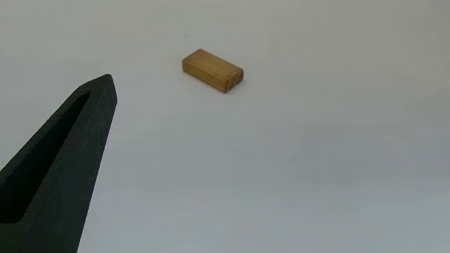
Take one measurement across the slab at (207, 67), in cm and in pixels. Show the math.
Real size ≈ 6.0 cm
Endpoints: (185, 57), (238, 83)
Apparent size = √((238 − 185)² + (83 − 57)²) = 59 px
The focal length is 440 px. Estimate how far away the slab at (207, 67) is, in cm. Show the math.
Depth = focal length × real size ÷ apparent size = 440 × 6.0 ÷ 59 = 44.7 cm
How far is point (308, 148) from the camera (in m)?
0.385
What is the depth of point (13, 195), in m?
0.085
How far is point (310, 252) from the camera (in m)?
0.308
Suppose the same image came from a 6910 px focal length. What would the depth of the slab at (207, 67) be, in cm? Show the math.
Depth = focal length × real size ÷ apparent size = 6910 × 6.0 ÷ 59 = 702.7 cm
